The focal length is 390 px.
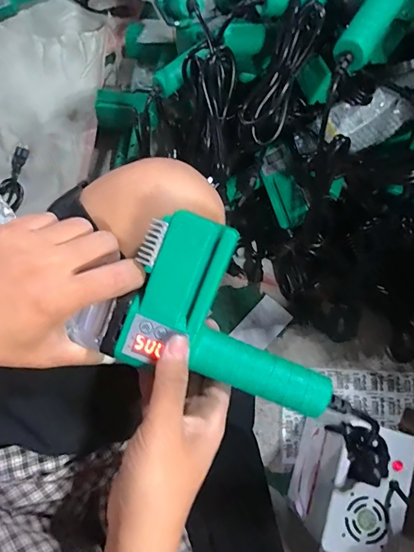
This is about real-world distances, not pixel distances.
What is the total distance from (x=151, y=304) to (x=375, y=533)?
457 mm

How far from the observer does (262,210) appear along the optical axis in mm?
729

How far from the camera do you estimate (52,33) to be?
874 millimetres

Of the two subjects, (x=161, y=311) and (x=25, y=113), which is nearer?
(x=161, y=311)

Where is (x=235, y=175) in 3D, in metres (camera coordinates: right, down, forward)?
(0.041, -0.141, 0.569)

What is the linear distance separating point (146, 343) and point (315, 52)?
0.409 m

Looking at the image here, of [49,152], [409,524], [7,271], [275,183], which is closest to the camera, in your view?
[7,271]

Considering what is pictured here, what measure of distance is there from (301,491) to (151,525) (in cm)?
47.5

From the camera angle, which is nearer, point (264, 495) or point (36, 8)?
point (264, 495)

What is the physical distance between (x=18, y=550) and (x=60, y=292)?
19.7cm

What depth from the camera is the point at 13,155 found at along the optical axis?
0.793m

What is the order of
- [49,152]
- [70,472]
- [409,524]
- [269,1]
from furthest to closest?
[49,152] → [409,524] → [269,1] → [70,472]

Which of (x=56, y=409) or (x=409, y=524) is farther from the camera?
(x=409, y=524)

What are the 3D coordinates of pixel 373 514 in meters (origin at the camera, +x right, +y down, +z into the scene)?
(0.212, 0.306, 0.487)

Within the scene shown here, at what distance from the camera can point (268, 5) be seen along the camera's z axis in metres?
0.434

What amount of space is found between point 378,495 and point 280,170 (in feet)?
1.459

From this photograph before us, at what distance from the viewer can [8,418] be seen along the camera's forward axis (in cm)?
30.9

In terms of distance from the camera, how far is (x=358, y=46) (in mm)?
371

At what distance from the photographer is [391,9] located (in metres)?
0.386

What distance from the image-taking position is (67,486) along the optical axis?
0.333m

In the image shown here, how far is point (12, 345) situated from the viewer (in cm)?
24.7

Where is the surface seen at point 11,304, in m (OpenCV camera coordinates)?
(-0.117, 0.018, 0.238)

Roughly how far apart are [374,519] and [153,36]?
85.9cm
